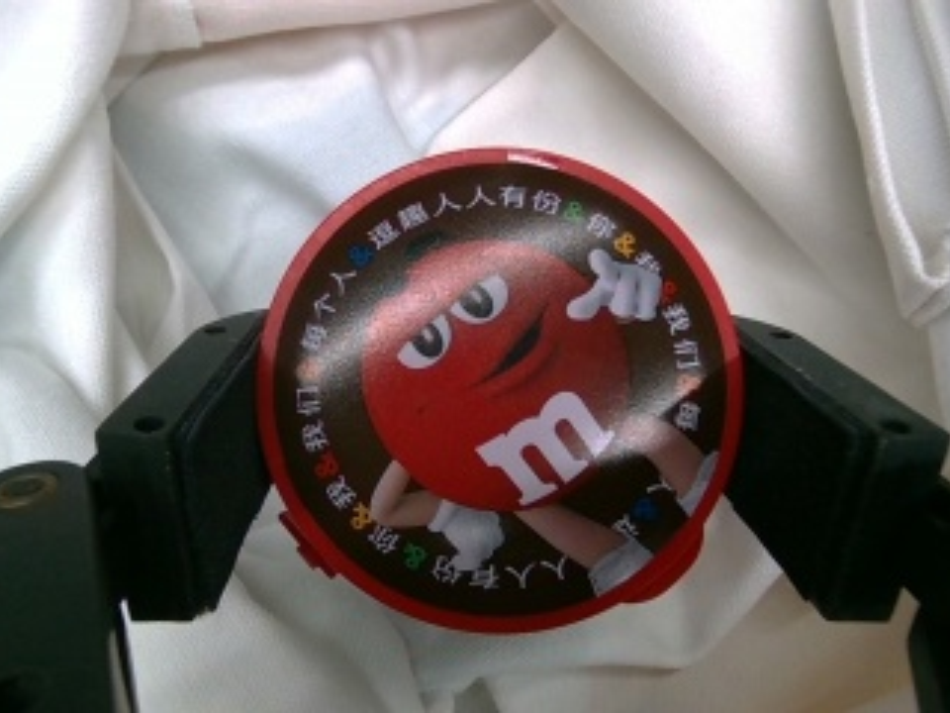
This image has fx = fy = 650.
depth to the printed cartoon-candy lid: 74 millimetres
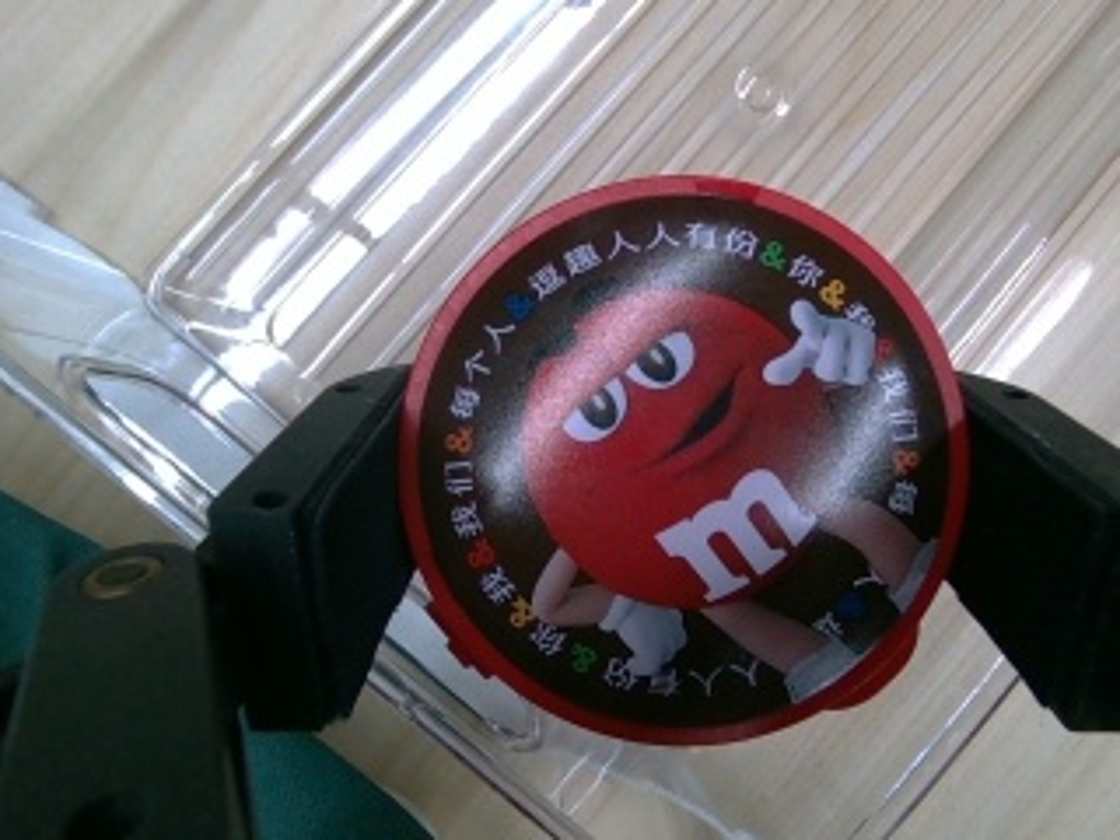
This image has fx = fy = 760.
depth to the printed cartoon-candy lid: 74 millimetres
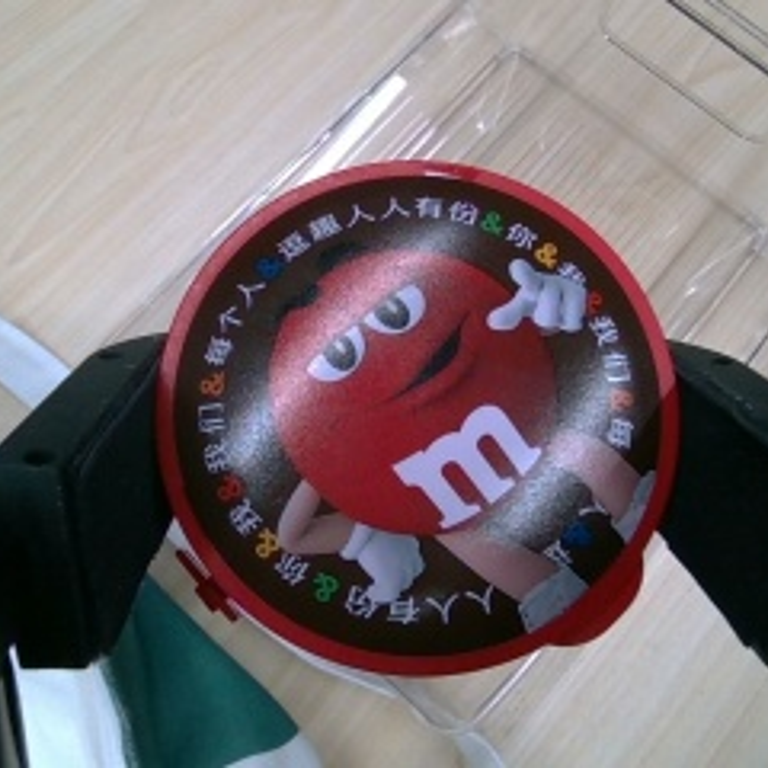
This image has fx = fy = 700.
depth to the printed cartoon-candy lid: 74 millimetres
